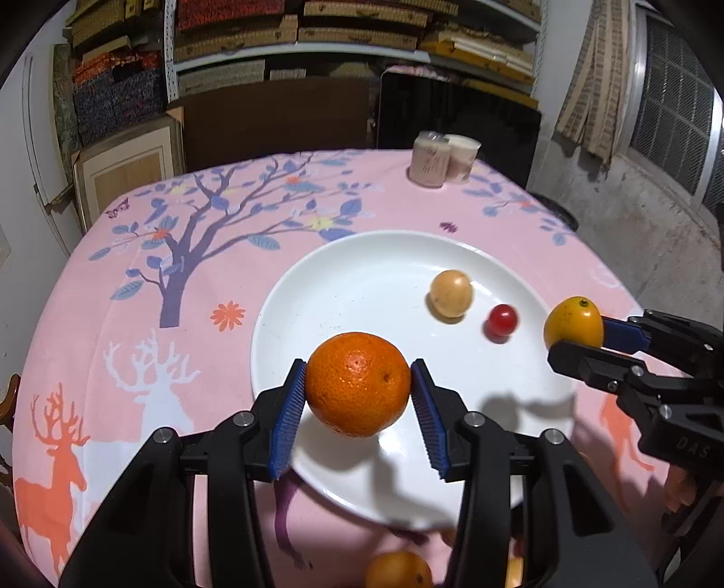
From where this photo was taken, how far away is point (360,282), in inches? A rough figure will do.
Looks like 10 in.
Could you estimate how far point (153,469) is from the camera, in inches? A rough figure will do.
Point (153,469) sits about 2 in away.
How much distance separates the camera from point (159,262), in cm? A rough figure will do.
About 27 cm from the camera.
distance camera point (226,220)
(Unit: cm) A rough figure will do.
I'd say 34 cm.
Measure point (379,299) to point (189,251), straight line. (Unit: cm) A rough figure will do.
Estimated: 23 cm.
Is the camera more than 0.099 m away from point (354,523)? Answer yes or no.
Yes
